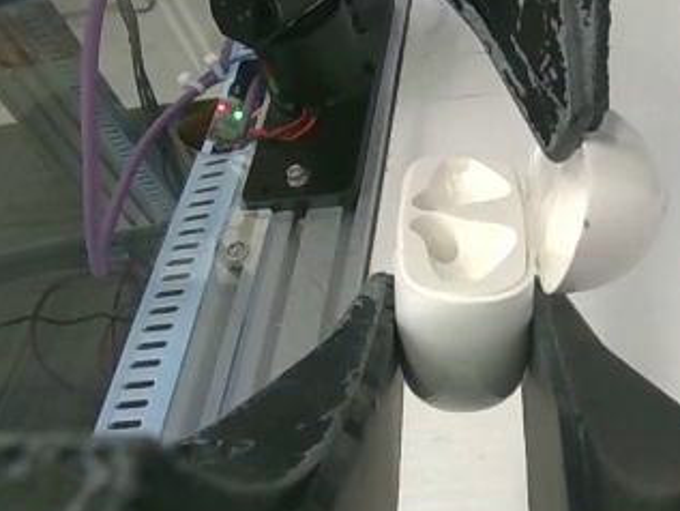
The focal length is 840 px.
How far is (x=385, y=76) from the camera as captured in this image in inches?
21.15

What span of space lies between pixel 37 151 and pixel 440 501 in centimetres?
61.7

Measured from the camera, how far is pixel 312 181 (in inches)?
19.41

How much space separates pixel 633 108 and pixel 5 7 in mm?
589

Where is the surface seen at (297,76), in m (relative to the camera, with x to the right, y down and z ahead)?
(-0.025, -0.108, 0.506)

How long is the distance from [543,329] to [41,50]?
30.95 inches

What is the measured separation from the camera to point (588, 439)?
0.078 meters

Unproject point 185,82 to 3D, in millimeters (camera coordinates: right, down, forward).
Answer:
(-105, -120, 591)

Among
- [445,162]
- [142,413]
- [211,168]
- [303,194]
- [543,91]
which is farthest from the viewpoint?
[211,168]

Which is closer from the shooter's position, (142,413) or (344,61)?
(142,413)

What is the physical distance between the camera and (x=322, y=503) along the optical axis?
64mm

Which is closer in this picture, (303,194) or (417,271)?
(417,271)

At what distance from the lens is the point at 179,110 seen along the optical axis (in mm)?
582

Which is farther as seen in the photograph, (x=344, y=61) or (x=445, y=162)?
(x=344, y=61)

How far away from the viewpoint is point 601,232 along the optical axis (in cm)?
11.7

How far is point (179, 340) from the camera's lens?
465 mm

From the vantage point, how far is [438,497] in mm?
356

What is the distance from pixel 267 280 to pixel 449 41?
20.2 cm

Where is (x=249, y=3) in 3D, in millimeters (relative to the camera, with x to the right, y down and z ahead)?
(-47, -133, 444)

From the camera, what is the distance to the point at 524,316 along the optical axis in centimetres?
11.9

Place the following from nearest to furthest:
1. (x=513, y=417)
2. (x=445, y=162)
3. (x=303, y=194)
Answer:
(x=445, y=162), (x=513, y=417), (x=303, y=194)

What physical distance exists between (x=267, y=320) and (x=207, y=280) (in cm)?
5.3

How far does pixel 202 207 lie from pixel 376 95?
0.416ft
